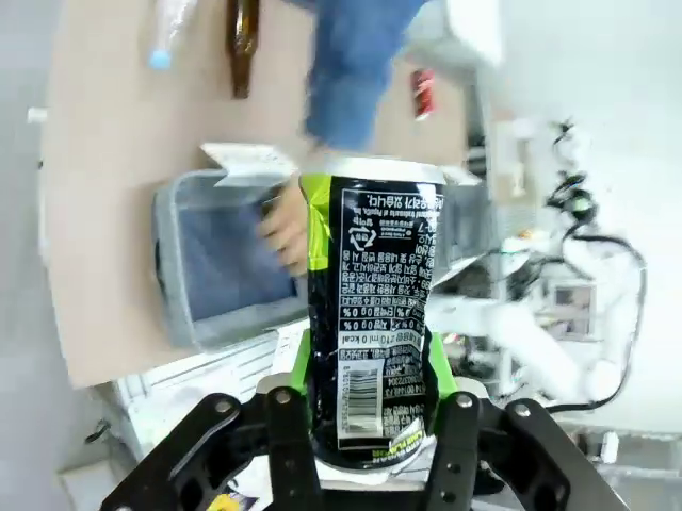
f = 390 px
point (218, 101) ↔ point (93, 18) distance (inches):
9.3
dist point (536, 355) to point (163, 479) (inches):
41.7
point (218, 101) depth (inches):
21.0
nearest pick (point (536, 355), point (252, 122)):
point (252, 122)
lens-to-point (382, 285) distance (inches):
4.8
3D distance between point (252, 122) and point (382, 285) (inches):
21.3
